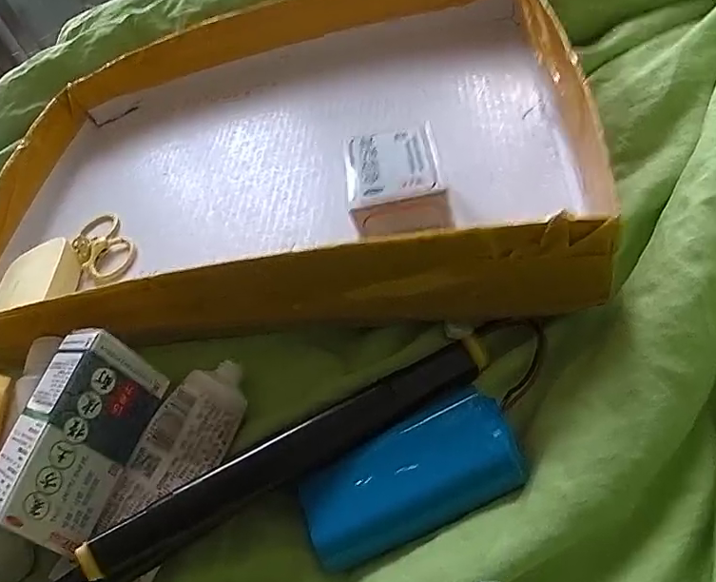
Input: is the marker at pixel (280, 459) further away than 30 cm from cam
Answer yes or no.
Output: No
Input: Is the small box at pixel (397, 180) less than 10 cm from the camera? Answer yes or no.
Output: No
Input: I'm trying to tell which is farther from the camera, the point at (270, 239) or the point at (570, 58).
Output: The point at (270, 239)
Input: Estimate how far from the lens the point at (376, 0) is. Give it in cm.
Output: 32.7 cm
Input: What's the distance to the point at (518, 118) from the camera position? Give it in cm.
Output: 26.0 cm
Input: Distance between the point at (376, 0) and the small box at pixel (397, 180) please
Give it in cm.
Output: 19.1 cm
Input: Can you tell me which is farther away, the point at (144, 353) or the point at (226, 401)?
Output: The point at (144, 353)
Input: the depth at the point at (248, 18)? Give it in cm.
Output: 34.2 cm
